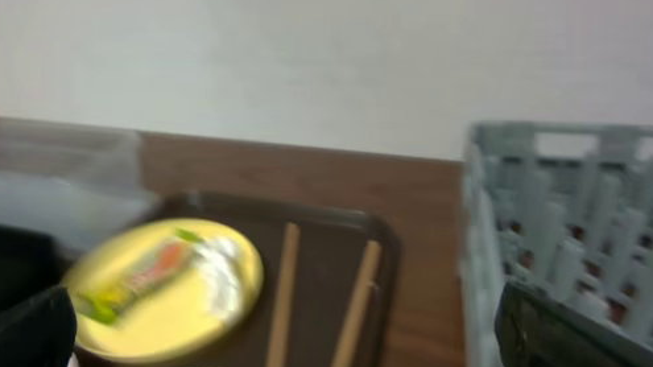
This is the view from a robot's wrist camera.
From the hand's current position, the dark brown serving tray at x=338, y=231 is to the right.
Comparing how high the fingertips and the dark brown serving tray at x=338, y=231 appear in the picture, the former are lower.
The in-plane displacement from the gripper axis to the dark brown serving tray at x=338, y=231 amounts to 6.6 cm right and 19.3 cm down.
